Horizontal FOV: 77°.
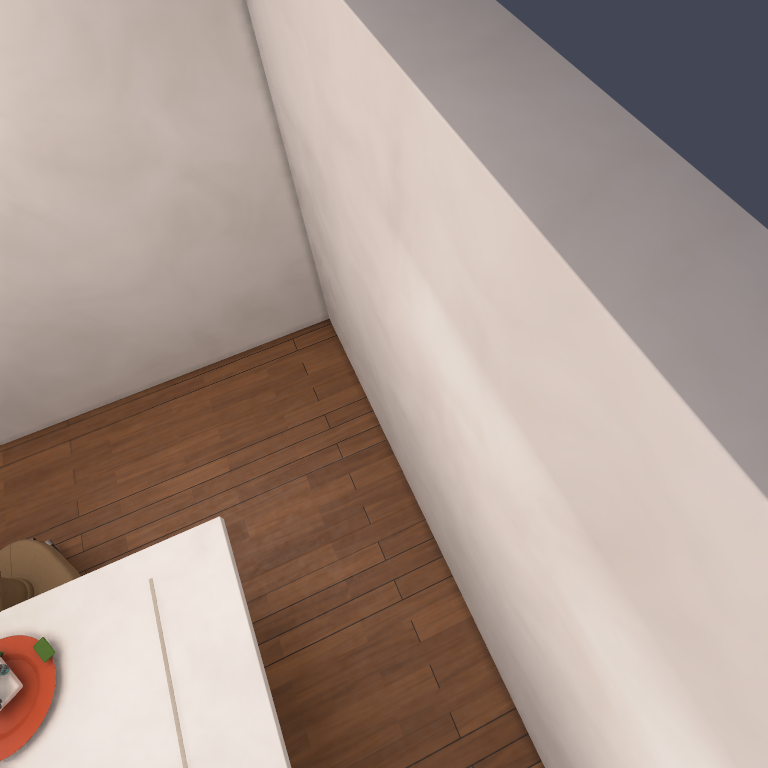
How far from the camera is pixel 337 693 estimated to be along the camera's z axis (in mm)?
1960

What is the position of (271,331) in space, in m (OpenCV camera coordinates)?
(-0.643, -0.300, 2.742)

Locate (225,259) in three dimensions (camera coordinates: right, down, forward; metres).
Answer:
(-0.726, -0.570, 2.199)

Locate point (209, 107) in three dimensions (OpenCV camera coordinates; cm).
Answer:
(-59.9, -95.0, 164.9)

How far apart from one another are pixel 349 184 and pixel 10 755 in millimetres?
1741

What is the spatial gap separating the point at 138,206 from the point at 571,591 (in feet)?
6.276

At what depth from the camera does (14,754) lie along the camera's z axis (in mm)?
1308

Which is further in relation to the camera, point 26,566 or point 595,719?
point 26,566

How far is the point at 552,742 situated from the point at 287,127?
7.069 feet

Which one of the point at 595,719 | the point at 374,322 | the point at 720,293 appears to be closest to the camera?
the point at 720,293

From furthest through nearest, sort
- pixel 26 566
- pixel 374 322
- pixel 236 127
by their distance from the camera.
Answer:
pixel 26 566
pixel 236 127
pixel 374 322

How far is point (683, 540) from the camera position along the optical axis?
18.05 inches

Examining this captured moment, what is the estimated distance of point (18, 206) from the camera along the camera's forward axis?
5.429 ft

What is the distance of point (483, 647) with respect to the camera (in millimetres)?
2009

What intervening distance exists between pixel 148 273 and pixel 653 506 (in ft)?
7.056

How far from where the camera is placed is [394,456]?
2431 millimetres

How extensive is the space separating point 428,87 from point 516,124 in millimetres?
131

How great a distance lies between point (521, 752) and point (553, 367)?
1.941m

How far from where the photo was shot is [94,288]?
204.0 centimetres

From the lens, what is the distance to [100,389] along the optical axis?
100.46 inches

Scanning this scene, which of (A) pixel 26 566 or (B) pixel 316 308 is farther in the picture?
(B) pixel 316 308

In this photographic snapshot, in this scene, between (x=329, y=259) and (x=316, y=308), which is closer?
(x=329, y=259)

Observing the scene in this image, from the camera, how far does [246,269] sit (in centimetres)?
229.7
